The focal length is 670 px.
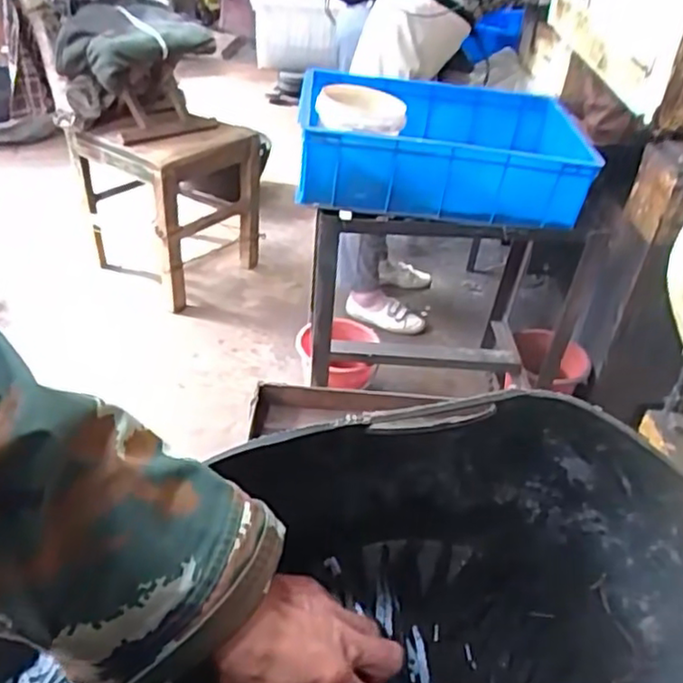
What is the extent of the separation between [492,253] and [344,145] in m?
1.368

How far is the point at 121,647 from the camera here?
361 millimetres

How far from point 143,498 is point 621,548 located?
1.218ft

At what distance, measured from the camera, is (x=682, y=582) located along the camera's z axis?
0.489 m

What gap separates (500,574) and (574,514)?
9.4 centimetres

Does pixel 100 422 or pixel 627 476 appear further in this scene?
pixel 627 476

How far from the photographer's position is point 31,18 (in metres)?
1.949

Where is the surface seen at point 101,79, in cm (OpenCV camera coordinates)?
(-70.1, -76.7, 193.9)

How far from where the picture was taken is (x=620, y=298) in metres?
1.573

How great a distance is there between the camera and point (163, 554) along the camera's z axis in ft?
1.169

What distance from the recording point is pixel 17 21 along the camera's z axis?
1971 mm

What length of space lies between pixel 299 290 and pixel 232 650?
74.07 inches

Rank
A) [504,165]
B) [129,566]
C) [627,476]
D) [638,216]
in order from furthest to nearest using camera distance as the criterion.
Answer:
[638,216] → [504,165] → [627,476] → [129,566]

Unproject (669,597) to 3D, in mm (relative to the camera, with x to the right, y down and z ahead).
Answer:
(245, 191, 498)

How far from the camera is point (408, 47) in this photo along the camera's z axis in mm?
1516

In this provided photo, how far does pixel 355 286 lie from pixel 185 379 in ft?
1.917

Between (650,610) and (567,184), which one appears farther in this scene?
(567,184)

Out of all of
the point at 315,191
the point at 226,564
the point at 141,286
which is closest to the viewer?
the point at 226,564

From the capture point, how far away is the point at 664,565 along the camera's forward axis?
19.62 inches

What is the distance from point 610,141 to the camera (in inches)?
58.98

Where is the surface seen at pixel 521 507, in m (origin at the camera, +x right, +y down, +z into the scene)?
(0.151, 0.139, 0.558)

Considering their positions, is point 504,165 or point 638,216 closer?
point 504,165
